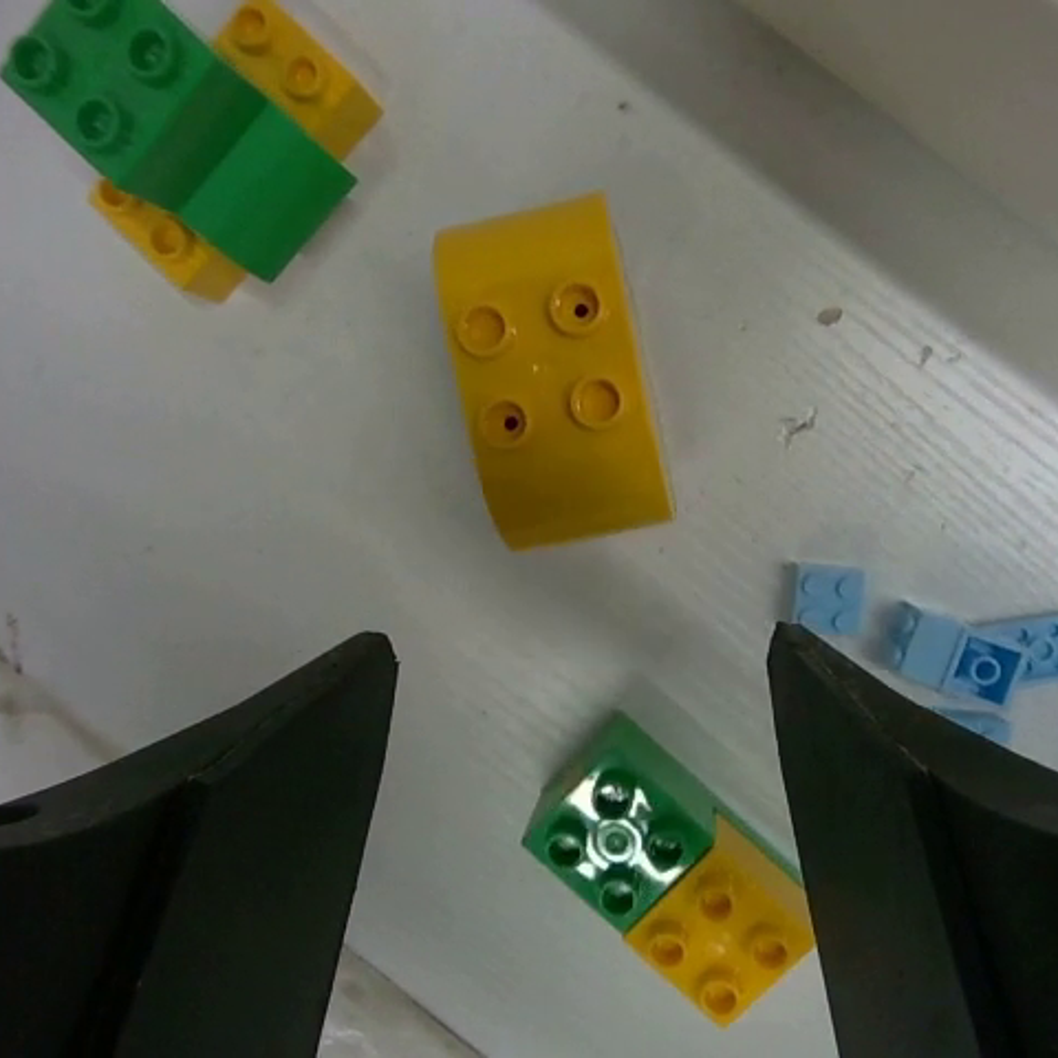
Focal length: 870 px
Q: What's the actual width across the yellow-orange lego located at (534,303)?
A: 1.2 in
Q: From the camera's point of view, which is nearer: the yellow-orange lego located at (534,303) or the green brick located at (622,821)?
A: the yellow-orange lego
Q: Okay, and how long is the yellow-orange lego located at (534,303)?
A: 2.3 in
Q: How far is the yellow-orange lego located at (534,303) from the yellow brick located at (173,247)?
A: 4.2 in
